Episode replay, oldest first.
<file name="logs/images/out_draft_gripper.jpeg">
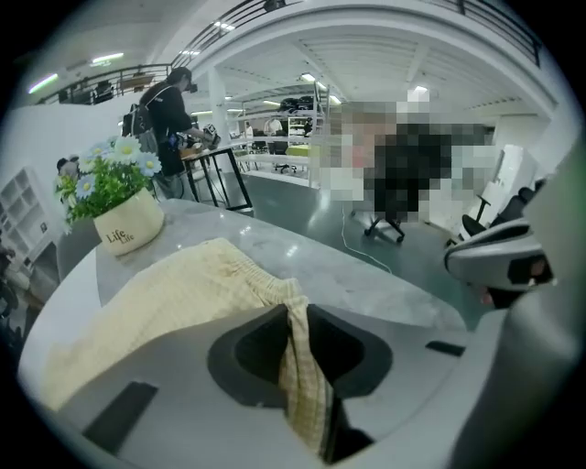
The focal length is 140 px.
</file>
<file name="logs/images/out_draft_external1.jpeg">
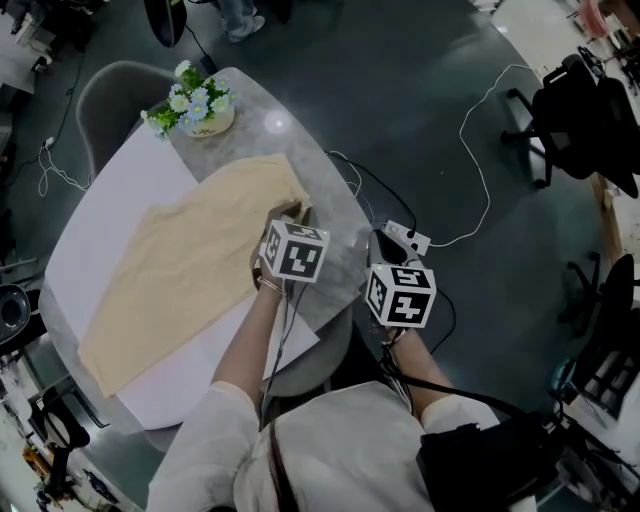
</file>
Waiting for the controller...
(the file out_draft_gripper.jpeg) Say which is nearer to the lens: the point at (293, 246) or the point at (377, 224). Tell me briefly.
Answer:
the point at (293, 246)
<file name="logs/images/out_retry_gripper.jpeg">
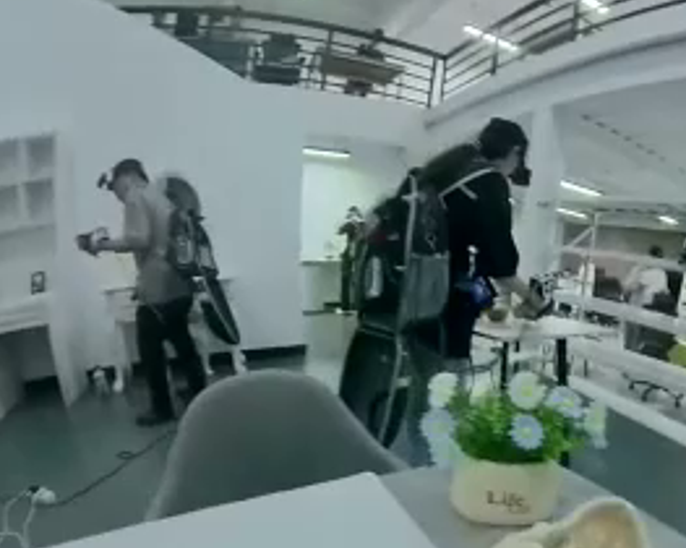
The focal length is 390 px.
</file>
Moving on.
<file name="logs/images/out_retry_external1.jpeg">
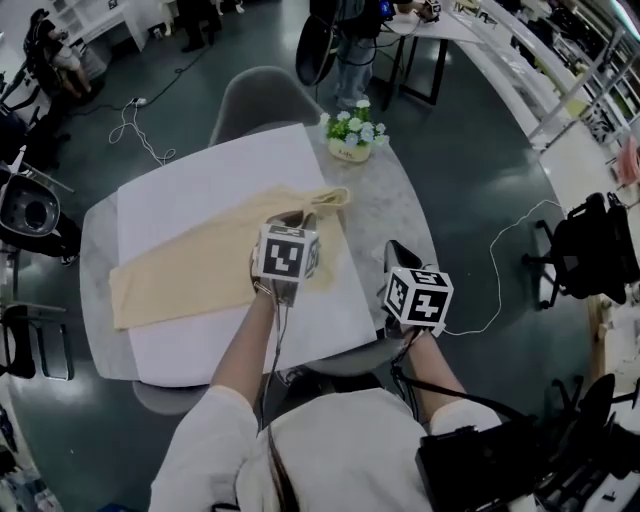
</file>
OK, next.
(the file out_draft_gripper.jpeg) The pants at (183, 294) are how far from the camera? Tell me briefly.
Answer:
About 0.11 meters from the camera.
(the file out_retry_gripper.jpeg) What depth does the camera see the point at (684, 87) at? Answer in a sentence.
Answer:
Its depth is about 2.08 meters.
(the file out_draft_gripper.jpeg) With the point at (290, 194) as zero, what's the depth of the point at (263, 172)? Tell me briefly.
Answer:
About 0.92 meters further away.
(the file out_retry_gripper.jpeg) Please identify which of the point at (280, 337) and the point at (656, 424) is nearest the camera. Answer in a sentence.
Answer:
The point at (656, 424) is closest.
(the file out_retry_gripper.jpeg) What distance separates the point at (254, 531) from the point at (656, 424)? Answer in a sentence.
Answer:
They're about 2.78 meters apart.
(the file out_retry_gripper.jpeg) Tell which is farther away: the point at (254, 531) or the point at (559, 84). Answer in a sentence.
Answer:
The more distant is the point at (559, 84).
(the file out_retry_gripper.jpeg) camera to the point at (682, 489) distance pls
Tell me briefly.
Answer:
Roughly 1.22 meters.
